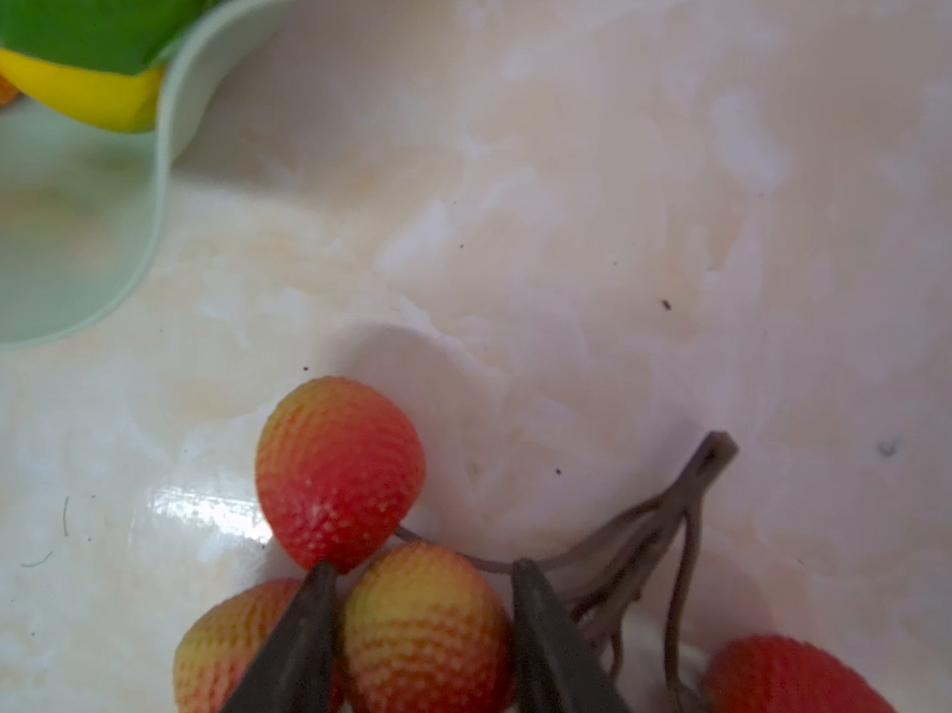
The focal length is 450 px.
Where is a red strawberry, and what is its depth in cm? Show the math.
Position in the image: (341, 455)
Opposite edges: (265, 427), (400, 521)
Size in the image = √((400 - 265)² + (521 - 427)²) = 165 px
True size ≈ 3.7 cm
Depth = focal length · true size / size in the image = 450 · 3.7 / 165 = 10.1 cm
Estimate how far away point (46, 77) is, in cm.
9.6
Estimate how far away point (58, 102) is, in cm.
10.3
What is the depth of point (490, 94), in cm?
12.1
